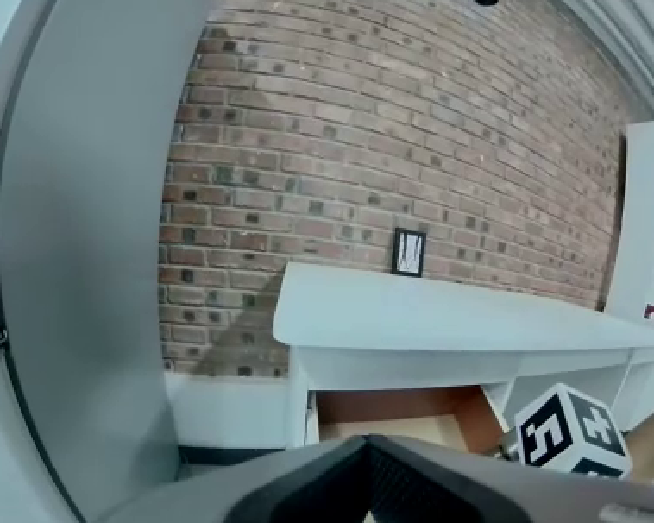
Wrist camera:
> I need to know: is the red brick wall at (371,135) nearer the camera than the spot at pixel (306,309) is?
No.
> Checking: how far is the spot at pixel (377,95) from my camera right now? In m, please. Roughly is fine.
0.79
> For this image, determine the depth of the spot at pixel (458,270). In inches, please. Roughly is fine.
35
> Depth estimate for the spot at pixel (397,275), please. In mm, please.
823
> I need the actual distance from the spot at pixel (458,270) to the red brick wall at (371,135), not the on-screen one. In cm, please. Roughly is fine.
56
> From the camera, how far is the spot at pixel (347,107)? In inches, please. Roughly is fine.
31
